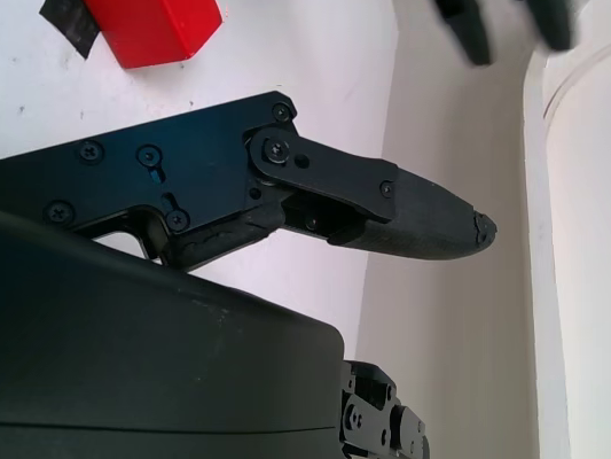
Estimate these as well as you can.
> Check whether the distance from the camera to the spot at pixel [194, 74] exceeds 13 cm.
Yes.
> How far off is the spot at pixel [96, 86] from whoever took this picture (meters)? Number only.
0.230
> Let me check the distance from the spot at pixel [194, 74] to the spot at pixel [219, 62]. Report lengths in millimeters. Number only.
35
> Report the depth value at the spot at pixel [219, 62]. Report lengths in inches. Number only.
13.1
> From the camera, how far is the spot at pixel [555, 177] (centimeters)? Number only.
66.9
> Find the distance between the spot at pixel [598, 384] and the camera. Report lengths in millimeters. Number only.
527
